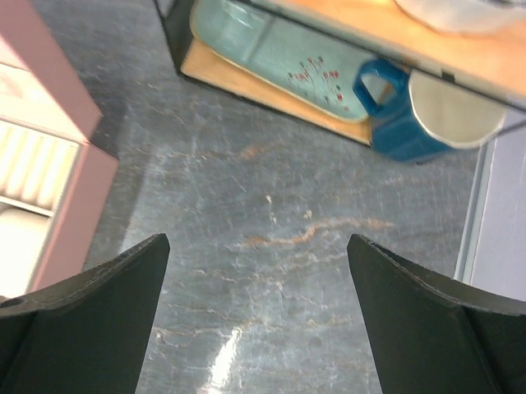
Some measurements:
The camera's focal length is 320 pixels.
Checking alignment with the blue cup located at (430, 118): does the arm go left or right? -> right
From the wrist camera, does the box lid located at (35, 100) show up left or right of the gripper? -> left
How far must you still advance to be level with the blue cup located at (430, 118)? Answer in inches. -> 5.0
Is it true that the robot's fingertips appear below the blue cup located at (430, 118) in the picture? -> yes
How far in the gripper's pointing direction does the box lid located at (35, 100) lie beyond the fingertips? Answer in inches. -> 5.8
